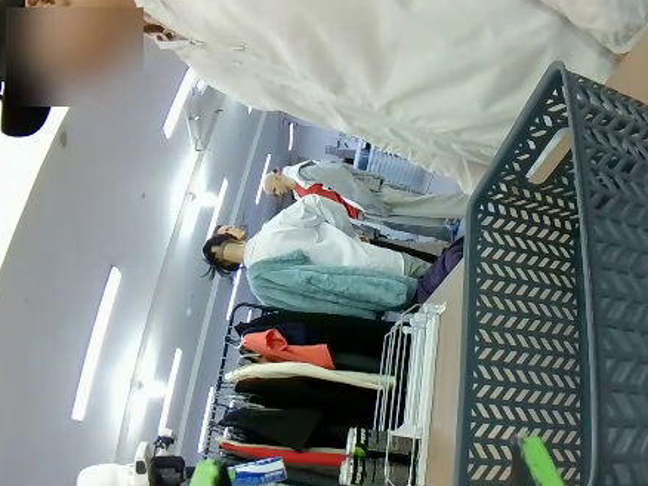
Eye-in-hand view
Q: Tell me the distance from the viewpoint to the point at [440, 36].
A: Roughly 58.5 centimetres from the viewpoint.
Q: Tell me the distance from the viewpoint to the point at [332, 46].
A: Roughly 62.0 centimetres from the viewpoint.
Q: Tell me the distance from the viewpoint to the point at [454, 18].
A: Roughly 57.2 centimetres from the viewpoint.
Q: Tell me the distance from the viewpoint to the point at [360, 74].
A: Roughly 63.5 centimetres from the viewpoint.
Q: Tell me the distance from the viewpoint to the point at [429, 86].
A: Roughly 62.5 centimetres from the viewpoint.
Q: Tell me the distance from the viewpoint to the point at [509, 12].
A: Roughly 55.9 centimetres from the viewpoint.
